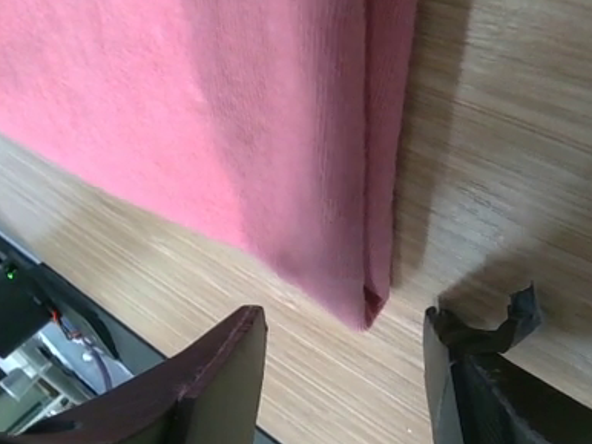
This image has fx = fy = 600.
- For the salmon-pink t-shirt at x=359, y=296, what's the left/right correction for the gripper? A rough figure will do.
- Right by 4 mm.
